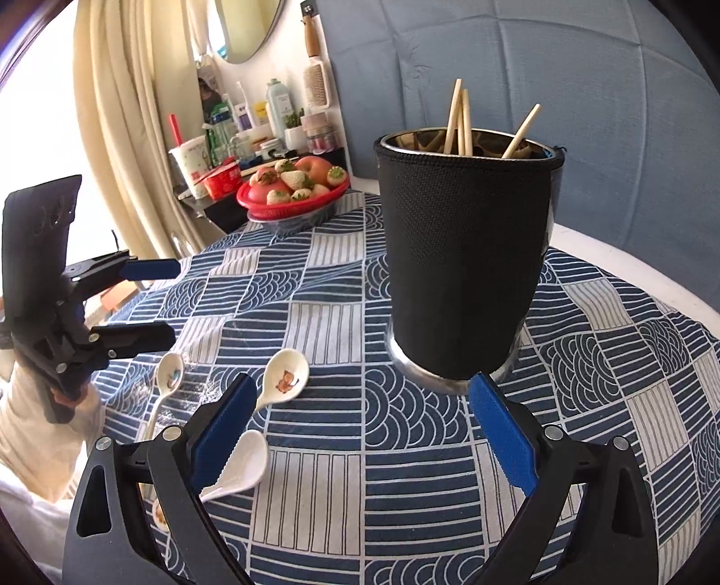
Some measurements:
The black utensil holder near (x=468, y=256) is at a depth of 12.0cm.
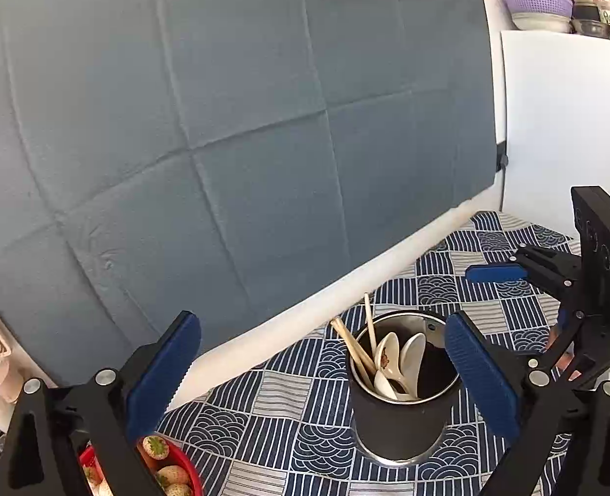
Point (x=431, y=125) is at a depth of 54.4cm.
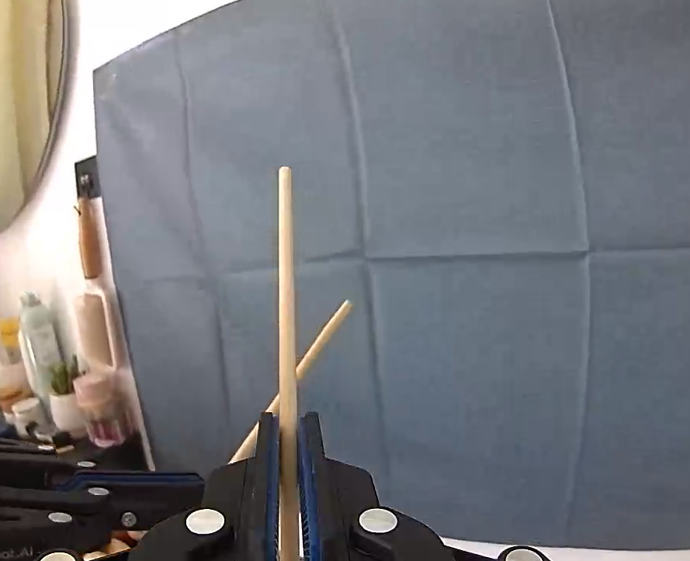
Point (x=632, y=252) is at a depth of 35.3cm.
